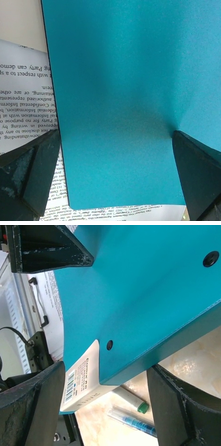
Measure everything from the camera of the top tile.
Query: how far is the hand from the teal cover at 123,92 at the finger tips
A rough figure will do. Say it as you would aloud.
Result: Four centimetres.
